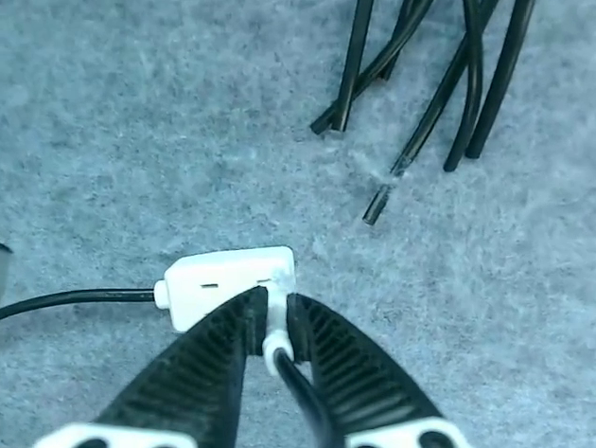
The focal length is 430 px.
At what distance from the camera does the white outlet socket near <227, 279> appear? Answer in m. Its depth is about 0.167 m.
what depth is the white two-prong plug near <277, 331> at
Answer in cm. Maybe 12.4 cm.
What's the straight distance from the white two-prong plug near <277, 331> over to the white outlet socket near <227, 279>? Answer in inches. Close to 2.0 in.
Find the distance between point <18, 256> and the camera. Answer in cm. Around 20.0 cm.
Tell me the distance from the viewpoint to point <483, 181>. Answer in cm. Its depth is about 16.1 cm.
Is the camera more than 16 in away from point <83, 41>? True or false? False.
